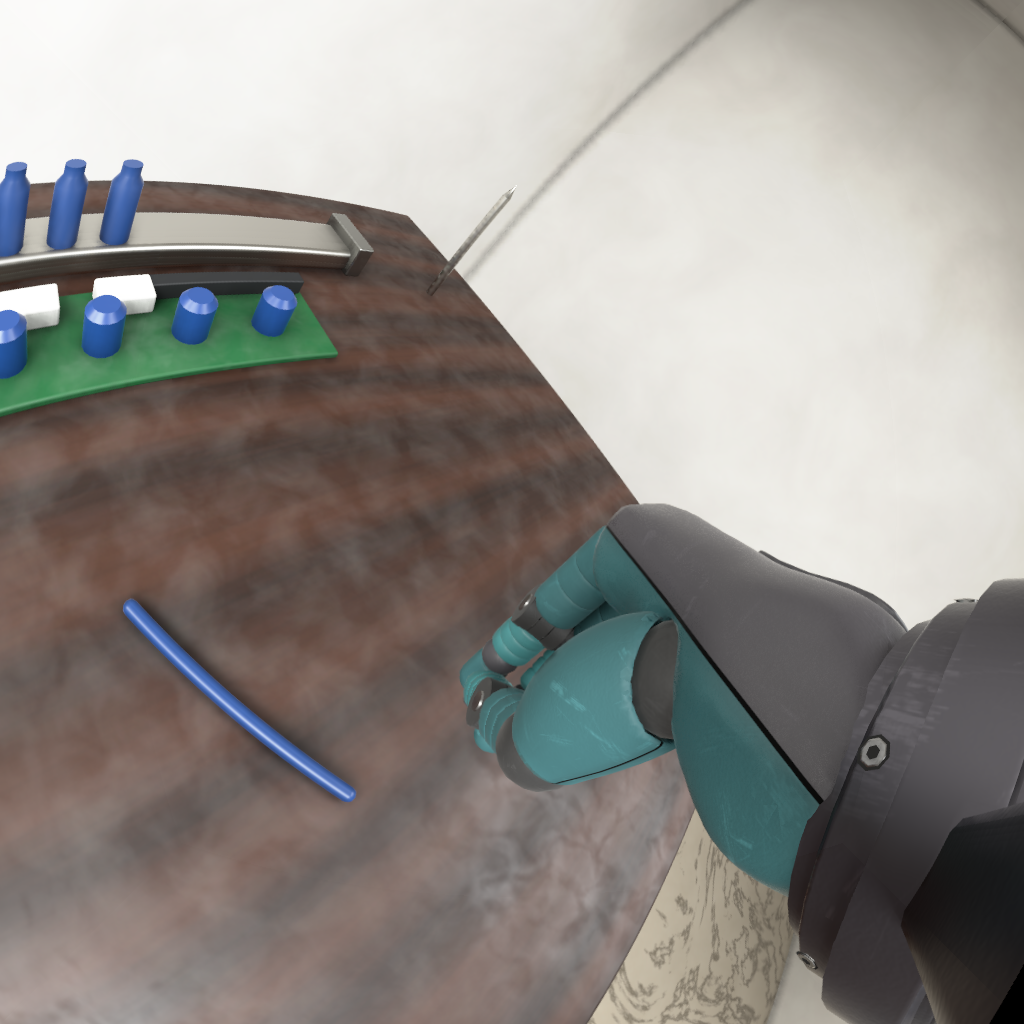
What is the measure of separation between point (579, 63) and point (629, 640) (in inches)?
58.42

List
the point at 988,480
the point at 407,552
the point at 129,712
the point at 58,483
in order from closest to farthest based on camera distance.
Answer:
1. the point at 129,712
2. the point at 58,483
3. the point at 407,552
4. the point at 988,480

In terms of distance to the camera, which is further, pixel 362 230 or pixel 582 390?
pixel 582 390

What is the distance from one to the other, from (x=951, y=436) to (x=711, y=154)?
41.69 inches

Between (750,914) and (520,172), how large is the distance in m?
2.874

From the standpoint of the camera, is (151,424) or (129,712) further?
(151,424)

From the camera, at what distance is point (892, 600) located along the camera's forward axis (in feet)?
3.825

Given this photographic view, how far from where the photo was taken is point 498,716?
0.398 feet

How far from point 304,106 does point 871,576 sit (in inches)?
73.69

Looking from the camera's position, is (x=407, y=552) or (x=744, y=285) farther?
(x=744, y=285)

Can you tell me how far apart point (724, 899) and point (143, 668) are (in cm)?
206.8

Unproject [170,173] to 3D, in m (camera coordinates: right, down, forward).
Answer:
(-0.648, -0.643, 0.610)

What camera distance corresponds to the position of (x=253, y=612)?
282mm

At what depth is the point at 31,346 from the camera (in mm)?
227

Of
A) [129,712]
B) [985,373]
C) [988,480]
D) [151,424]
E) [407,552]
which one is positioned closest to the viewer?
[129,712]

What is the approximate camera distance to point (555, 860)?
1.027ft

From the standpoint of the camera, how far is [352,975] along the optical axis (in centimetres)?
18.2

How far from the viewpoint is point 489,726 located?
0.408 ft

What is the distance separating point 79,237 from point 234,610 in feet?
1.240

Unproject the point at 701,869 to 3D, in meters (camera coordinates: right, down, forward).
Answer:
(0.695, 1.311, 1.367)

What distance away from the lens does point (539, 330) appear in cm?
156.7

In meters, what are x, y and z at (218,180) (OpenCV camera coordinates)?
(-0.594, -0.670, 0.704)

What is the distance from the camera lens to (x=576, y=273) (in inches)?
56.52
